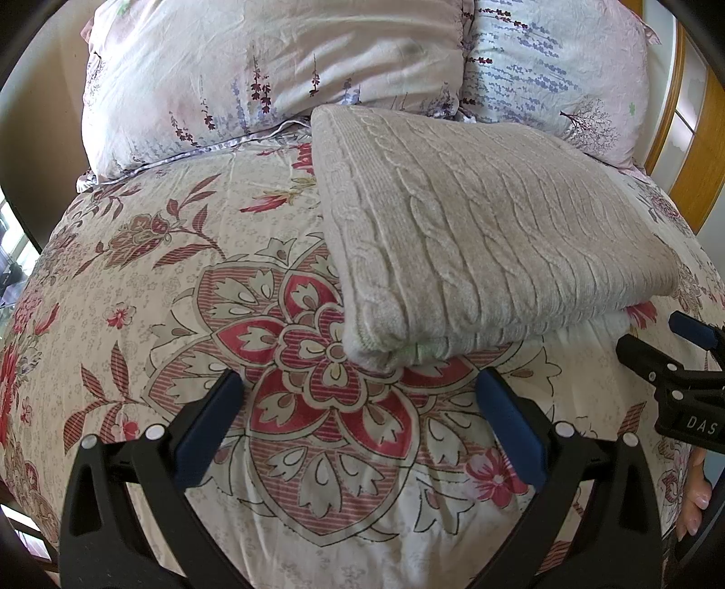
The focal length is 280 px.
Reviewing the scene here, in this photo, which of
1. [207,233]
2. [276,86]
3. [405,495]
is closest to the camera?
[405,495]

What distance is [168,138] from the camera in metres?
0.222

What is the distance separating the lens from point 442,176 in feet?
0.380

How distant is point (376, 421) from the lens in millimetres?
102

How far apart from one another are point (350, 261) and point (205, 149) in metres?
0.293

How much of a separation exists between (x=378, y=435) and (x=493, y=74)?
402 mm

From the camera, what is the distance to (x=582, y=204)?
5.00 inches

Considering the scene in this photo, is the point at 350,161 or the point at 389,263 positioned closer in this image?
the point at 389,263

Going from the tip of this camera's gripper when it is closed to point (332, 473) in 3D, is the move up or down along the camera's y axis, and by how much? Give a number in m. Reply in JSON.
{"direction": "down", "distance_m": 0.033}

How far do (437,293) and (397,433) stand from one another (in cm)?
5.6

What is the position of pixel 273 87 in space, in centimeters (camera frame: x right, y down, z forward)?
(-8.7, -20.7, 21.0)

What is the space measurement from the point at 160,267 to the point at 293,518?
0.557 feet

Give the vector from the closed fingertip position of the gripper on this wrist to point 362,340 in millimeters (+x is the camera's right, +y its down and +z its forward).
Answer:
(1, -20, -41)

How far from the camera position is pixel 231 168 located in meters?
0.231

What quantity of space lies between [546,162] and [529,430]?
0.564 ft

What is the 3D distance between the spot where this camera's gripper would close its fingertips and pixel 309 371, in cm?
2.7

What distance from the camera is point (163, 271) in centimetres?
15.2

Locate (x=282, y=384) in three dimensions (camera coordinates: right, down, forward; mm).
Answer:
(-33, 38, 111)

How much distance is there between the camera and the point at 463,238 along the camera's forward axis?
10.2 centimetres

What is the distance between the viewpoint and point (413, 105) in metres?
0.250

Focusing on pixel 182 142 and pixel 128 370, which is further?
pixel 182 142

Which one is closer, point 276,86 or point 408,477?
point 408,477

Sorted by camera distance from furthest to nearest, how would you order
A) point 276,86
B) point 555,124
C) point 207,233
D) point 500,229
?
point 555,124 > point 276,86 > point 207,233 > point 500,229

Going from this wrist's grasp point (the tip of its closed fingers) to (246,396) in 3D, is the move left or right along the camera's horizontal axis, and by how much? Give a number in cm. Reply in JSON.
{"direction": "left", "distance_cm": 4.9}

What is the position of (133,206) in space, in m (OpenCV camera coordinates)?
(-0.239, -0.094, 0.209)

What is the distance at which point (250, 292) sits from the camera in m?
0.140

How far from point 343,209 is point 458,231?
48mm
